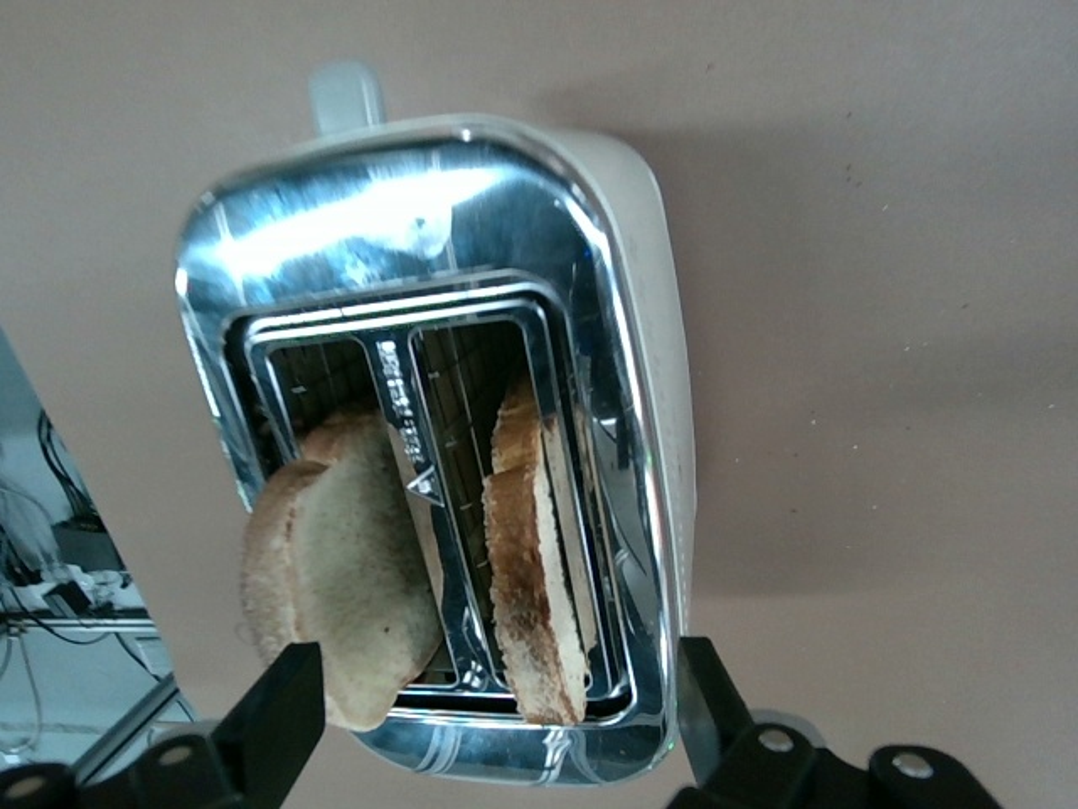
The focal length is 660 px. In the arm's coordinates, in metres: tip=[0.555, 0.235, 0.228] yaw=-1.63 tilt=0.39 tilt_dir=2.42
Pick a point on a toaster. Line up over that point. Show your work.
Toaster: pixel (438, 203)
Going straight down, the gripper lands at: (521, 614)
Error right in the picture ≈ -0.029 m
Error up in the picture ≈ 0.105 m
Picture right, in the arm's axes = (cos(yaw), sin(yaw)) = (cos(-1.63), sin(-1.63)) = (-0.059, -0.998)
Picture up, in the arm's axes = (-sin(yaw), cos(yaw)) = (0.998, -0.059)
Move = error right * picture right + error up * picture up = -0.029 * (-0.059, -0.998) + 0.105 * (0.998, -0.059) = (0.107, 0.023) m
Target = tip + move = (0.555, 0.235) + (0.107, 0.023) = (0.662, 0.258) m
Distance to move = sqrt(0.107^2 + 0.023^2) = 0.109 m
Already lined up (within 0.02 m)? 0.109 >= 0.02, so no
